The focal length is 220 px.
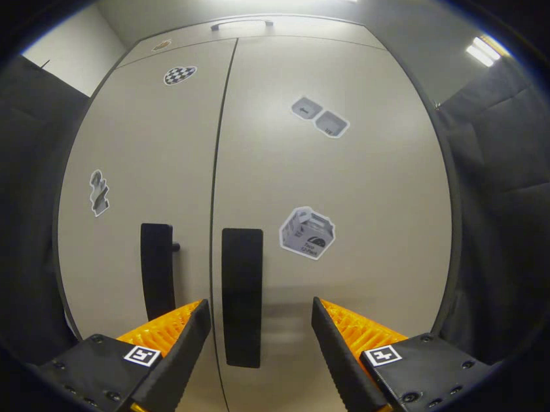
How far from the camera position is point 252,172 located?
19.1 cm

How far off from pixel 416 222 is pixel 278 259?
0.478 ft

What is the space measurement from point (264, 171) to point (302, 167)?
35 mm

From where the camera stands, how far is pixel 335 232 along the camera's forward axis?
7.11 inches

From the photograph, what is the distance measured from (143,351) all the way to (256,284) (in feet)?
0.323

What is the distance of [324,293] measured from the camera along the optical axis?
0.172 metres

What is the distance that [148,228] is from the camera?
149 mm

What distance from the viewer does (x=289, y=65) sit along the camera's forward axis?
0.215 metres

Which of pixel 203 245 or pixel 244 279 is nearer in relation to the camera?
pixel 244 279

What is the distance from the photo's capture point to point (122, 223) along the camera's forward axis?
187 millimetres

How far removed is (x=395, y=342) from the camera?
67 mm

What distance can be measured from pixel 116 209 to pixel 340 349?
0.828ft

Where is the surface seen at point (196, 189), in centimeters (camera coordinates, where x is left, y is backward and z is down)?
(7.5, -19.1, -1.9)

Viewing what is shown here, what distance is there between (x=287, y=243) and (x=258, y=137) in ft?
0.385

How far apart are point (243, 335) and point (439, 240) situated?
0.221m

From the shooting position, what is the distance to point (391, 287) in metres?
0.170

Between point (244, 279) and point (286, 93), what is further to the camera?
point (286, 93)

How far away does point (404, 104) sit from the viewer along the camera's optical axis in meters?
0.202

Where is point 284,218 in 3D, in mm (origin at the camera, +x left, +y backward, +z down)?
(-8, -184, 12)

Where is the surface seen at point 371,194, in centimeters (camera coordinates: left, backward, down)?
(-9.1, -18.5, -1.3)
